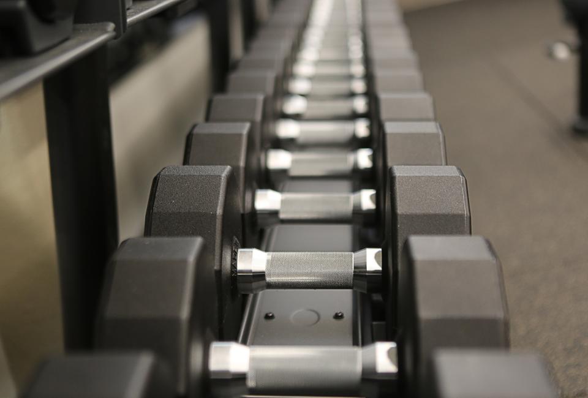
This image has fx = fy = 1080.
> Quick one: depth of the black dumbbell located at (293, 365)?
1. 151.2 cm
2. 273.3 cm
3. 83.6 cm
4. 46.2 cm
3.
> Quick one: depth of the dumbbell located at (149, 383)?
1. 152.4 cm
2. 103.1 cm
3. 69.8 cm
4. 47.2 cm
3.
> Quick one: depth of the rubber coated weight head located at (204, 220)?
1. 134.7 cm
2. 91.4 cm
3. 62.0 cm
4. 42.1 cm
2.
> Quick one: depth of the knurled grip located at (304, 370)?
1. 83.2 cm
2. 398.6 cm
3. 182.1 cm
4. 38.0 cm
1.
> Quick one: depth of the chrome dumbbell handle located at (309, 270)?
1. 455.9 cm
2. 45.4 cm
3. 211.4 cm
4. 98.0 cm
4.
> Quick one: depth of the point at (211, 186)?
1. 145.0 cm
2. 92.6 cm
2.
